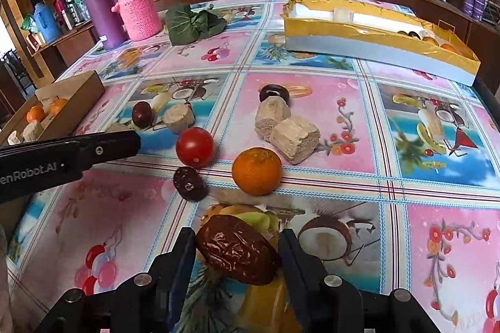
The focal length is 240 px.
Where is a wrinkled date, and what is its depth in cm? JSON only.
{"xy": [236, 255], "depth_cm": 10.7}
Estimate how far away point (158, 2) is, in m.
1.073
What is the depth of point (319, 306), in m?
0.065
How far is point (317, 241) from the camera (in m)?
0.134
